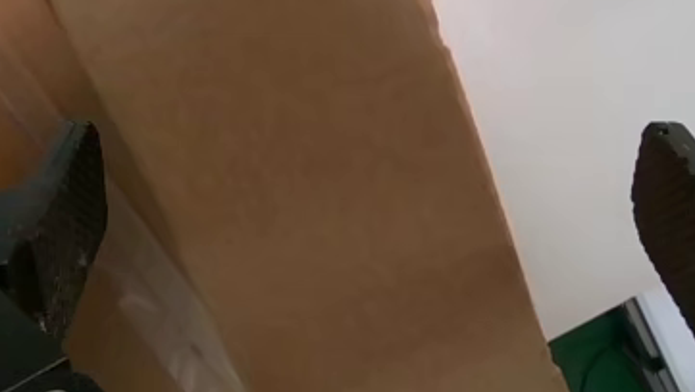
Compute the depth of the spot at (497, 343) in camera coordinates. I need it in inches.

Its depth is about 5.9 inches.

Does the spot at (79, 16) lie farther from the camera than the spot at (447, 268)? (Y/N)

N.

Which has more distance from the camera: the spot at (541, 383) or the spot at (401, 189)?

The spot at (541, 383).

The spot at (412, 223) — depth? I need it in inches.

The spot at (412, 223) sits about 5.4 inches away.

